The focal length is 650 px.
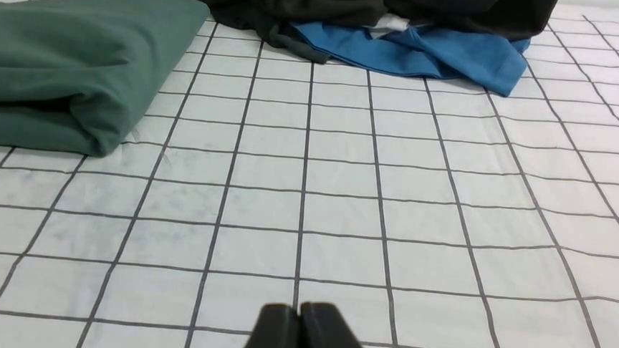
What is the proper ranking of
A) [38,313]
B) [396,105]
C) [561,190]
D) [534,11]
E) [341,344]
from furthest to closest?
[534,11], [396,105], [561,190], [38,313], [341,344]

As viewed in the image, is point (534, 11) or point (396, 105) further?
point (534, 11)

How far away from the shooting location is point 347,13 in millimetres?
592

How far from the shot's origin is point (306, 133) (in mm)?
469

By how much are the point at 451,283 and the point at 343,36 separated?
315 mm

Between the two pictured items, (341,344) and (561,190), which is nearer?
(341,344)

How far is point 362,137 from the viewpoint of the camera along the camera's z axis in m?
0.469

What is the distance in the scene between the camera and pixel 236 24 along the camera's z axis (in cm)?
63.2

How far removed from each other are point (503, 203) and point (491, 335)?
11.7cm

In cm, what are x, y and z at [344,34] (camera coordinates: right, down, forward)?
(3.2, -12.9, 60.0)

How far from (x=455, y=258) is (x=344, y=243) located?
6.1 cm

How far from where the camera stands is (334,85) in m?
0.539

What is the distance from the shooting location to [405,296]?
333 mm

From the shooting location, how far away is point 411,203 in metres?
0.404

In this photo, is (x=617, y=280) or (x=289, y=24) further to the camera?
(x=289, y=24)

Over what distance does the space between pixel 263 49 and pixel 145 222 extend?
0.889 feet

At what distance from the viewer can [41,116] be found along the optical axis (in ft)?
1.376

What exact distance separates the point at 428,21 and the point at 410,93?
0.351 ft

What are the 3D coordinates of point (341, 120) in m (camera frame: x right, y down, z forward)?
(0.024, -0.040, 0.488)

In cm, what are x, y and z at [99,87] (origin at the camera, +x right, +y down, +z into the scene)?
(-13.4, -5.6, 41.1)

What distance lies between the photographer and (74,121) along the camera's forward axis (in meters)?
0.421

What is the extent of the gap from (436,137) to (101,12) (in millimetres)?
272

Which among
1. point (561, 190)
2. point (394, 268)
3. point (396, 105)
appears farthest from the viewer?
point (396, 105)
